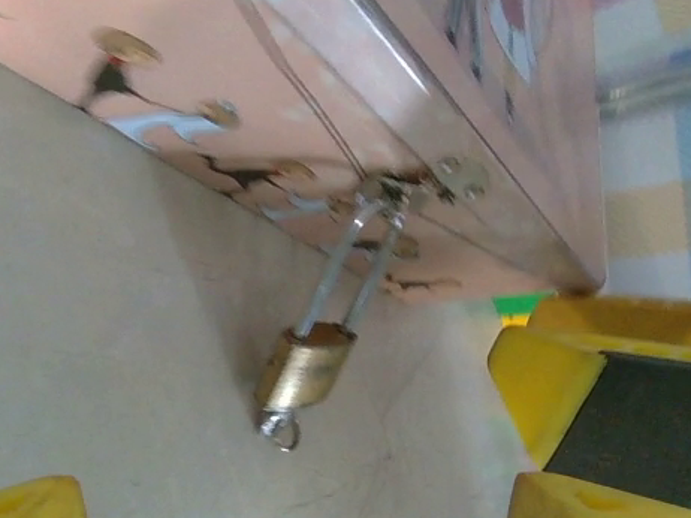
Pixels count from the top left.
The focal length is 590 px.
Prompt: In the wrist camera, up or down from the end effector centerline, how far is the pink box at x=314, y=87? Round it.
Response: up: 5 centimetres

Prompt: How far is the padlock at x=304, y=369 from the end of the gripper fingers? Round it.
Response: 9 centimetres

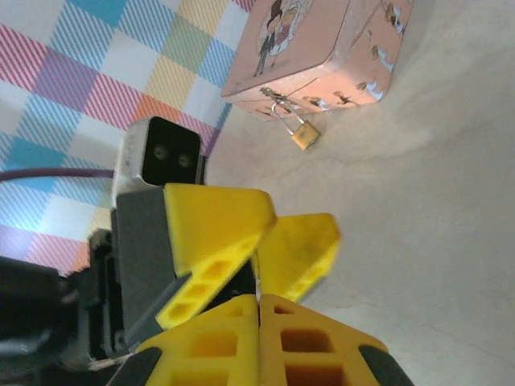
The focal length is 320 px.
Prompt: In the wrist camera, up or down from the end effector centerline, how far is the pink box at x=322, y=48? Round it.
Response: up: 6 centimetres

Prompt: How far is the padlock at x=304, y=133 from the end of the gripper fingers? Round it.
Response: 34 centimetres

